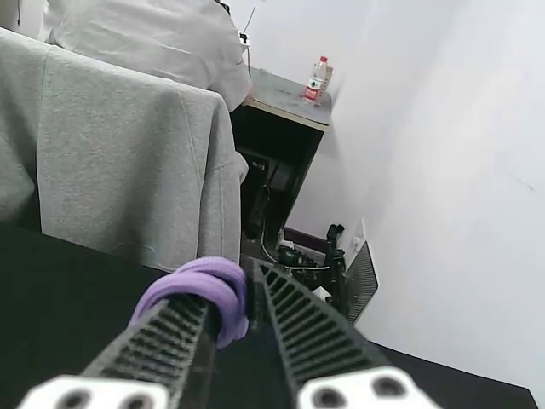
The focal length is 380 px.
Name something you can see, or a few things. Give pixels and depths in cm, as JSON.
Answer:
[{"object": "strap", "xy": [203, 290], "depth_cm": 11.2}]

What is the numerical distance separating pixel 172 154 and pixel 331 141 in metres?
1.338

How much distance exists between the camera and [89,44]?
741mm

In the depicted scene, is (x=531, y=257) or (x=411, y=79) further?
(x=411, y=79)

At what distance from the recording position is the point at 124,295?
49.8cm

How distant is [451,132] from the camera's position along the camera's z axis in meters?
1.239

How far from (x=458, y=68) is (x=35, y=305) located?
4.538 ft

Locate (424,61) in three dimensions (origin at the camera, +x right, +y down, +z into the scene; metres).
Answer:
(0.599, -0.587, 1.581)

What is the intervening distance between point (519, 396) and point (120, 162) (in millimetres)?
722

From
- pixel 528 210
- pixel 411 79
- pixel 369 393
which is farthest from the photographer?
pixel 411 79

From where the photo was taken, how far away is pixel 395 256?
1.363 meters

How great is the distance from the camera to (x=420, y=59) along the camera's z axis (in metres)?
1.588

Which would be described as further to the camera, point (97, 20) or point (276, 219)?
point (276, 219)

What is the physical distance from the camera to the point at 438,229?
1135mm

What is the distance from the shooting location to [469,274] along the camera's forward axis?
36.90 inches

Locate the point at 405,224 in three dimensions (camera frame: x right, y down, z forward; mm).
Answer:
(452, 69, 1363)

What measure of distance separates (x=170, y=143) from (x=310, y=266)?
4.930 feet

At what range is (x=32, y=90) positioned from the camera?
58.6cm
